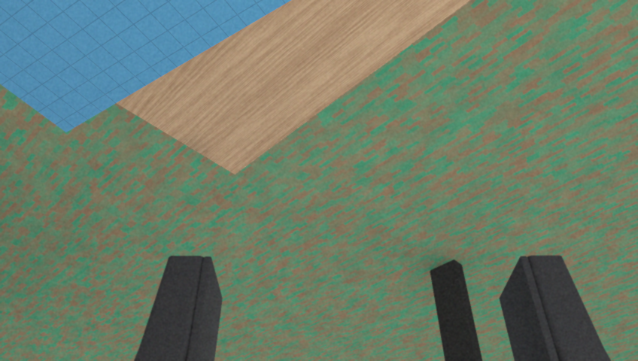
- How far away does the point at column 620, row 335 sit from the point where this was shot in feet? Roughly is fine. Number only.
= 8
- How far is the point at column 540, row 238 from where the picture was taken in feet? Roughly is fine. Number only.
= 6
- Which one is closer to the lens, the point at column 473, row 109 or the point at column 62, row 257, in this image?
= point at column 473, row 109
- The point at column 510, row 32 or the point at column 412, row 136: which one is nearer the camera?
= point at column 510, row 32
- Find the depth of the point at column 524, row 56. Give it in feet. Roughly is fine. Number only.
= 4
